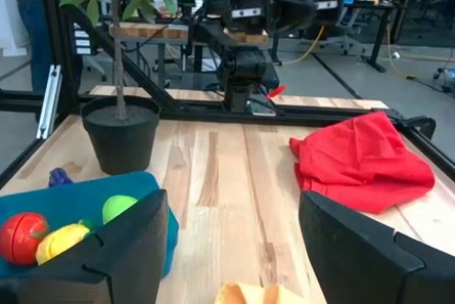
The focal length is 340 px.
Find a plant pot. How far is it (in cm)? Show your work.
Position in the image: (121, 137)
Endpoints: (89, 135), (154, 135)
Span in pixels = 154 - 89 = 65 px
Physical span: about 9.5 cm
Depth = focal length * physical span / span in pixels = 340 * 9.5 / 65 = 49.7 cm
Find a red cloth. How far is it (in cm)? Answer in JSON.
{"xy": [359, 167], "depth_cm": 54.6}
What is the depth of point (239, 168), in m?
0.57
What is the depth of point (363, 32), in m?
4.58
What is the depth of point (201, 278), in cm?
36.7
